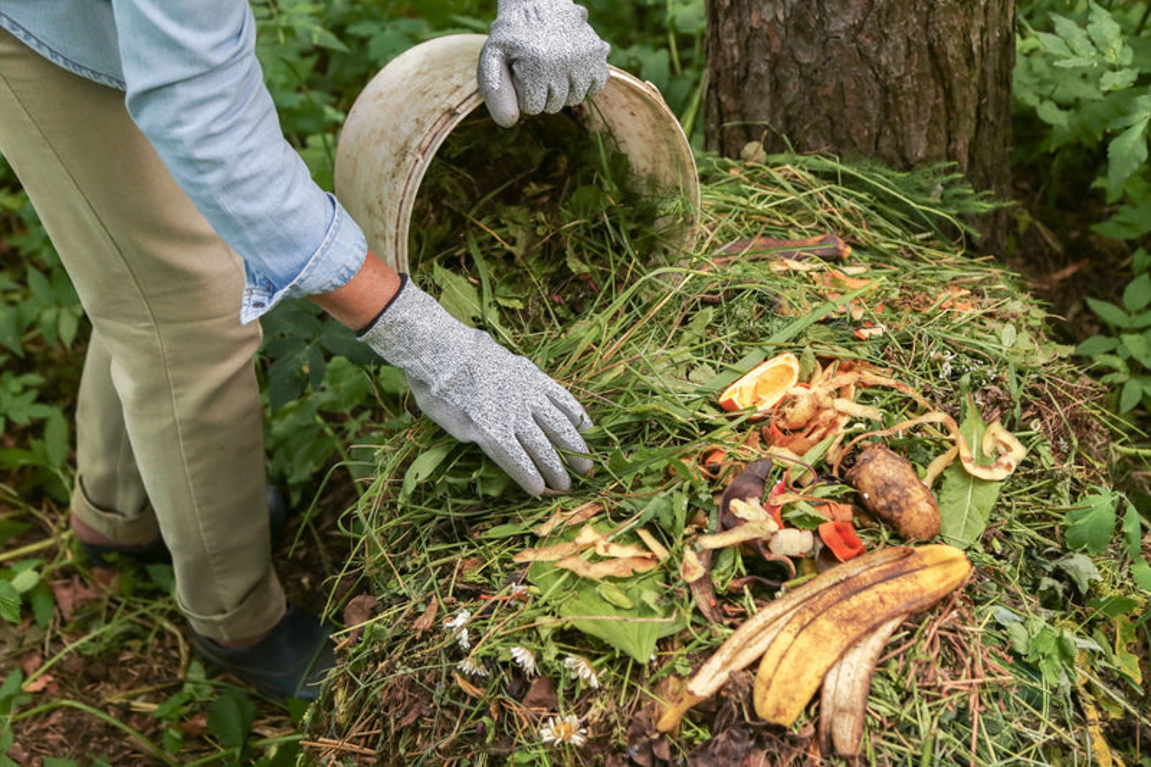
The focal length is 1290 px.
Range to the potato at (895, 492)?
87.0 centimeters.

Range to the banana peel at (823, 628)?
81.4 centimeters.

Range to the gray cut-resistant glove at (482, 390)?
89.0 centimeters.

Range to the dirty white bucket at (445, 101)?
92.7 centimeters.

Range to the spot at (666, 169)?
107.6 centimeters.

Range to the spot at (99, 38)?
85.0 centimeters.

